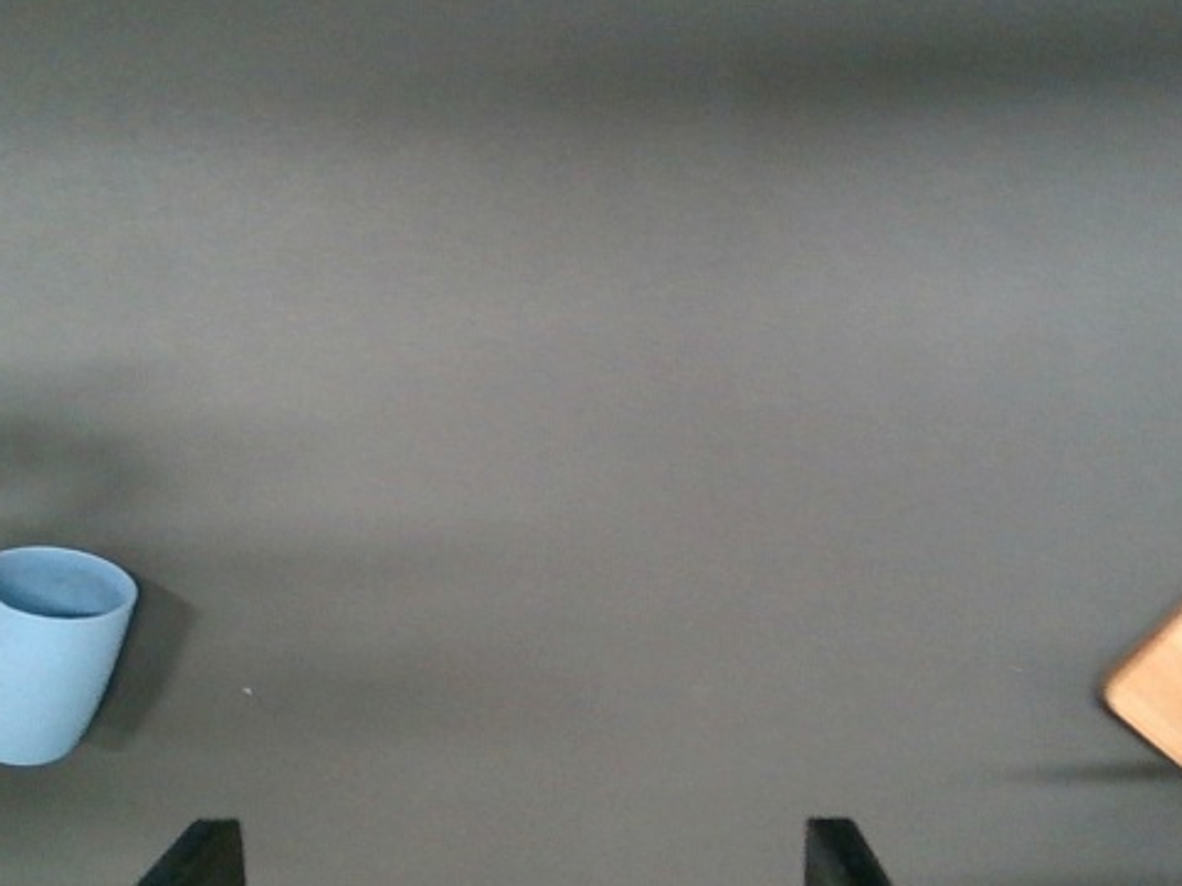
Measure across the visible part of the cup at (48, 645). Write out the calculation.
Physical size ≈ 12.3 cm
Endpoints: (39, 764), (57, 550)
Size in pixels = √((57 - 39)² + (764 - 550)²) = 215 px
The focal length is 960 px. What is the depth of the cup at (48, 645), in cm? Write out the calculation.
Depth = focal length × physical size / size in pixels = 960 × 12.3 / 215 = 54.9 cm
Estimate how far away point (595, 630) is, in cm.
53.0
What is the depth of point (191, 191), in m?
0.51
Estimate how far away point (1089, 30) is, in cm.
44.2
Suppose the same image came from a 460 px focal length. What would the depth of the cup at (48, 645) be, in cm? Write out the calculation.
Depth = focal length × physical size / size in pixels = 460 × 12.3 / 215 = 26.3 cm
